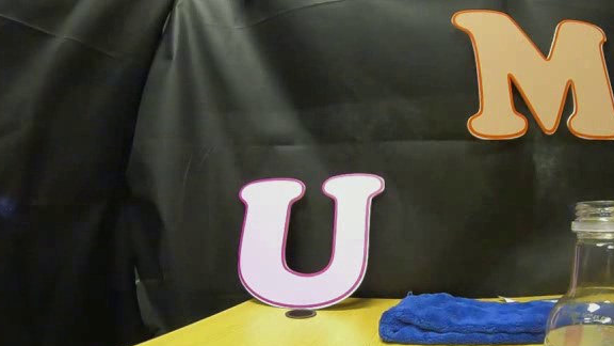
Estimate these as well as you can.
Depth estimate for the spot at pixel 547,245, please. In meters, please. 0.574 meters
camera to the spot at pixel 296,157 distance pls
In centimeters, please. 78.7 centimeters
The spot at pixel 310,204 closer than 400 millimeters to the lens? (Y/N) N
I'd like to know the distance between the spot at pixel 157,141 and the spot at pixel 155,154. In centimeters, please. 3.7 centimeters
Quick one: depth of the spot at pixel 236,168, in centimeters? 80.8 centimeters
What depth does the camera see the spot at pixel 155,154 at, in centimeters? 77.7 centimeters
